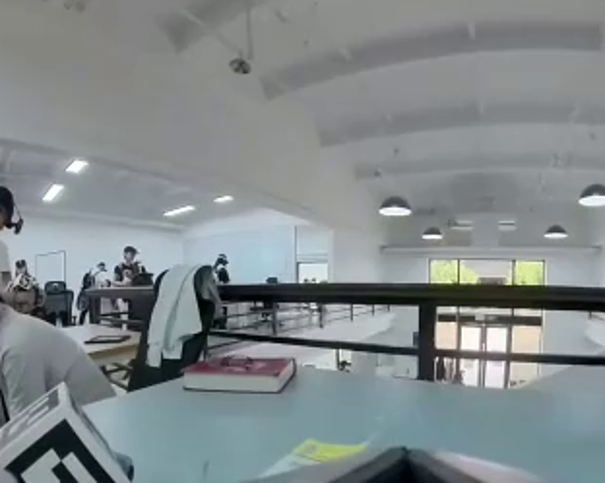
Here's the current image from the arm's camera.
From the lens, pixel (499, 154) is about 4.59 m away.
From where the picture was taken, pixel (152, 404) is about 0.67 m away.
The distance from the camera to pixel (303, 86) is 4.12 m.
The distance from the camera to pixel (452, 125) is 4.25 m.
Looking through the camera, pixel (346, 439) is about 0.44 m away.
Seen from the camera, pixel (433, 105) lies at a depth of 4.21 m.
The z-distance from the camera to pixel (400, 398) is 0.59 m.
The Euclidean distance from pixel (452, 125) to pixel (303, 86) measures 2.32 m.
